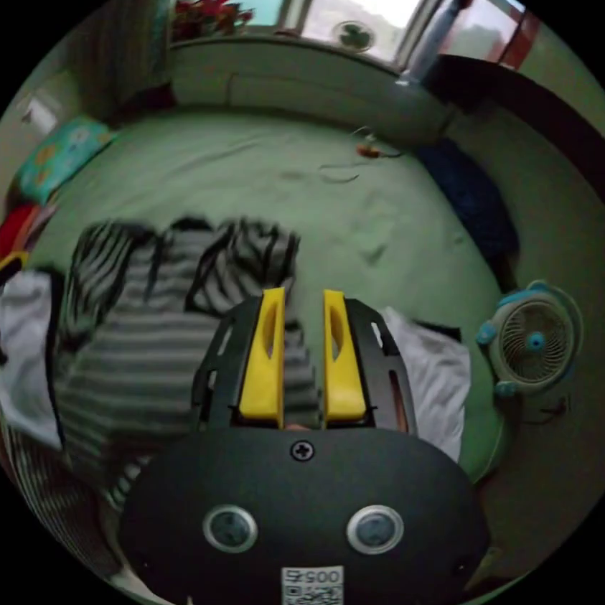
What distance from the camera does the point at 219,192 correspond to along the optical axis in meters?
0.484

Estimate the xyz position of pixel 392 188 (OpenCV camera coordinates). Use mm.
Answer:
(350, -447, 664)

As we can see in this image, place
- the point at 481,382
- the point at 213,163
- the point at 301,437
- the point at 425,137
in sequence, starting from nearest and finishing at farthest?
the point at 301,437
the point at 481,382
the point at 213,163
the point at 425,137

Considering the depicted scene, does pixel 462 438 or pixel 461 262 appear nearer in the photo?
pixel 462 438

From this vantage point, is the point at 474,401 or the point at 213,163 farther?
the point at 213,163

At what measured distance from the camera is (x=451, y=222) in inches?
26.38

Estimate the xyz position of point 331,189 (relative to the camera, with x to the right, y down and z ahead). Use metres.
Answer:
(0.090, -0.363, 0.579)

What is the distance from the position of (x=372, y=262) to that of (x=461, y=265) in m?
0.398

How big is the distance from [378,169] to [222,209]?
2.248ft

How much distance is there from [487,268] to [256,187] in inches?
36.80

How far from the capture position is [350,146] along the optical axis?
2.530 feet

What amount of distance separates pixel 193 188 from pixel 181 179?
7.8 centimetres

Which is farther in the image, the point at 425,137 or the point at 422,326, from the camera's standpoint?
the point at 425,137

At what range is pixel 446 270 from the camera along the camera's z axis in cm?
52.9

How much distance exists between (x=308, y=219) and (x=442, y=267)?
43.9 cm

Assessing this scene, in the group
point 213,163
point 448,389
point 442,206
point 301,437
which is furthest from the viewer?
point 442,206

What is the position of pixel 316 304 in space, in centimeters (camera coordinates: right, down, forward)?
(2.8, 0.4, 39.7)

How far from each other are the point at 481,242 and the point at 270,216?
875 millimetres

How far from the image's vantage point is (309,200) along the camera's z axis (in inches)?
20.95

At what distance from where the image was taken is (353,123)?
923 mm

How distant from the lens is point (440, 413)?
29.0 cm

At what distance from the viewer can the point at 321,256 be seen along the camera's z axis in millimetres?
450

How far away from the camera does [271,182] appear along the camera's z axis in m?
0.542
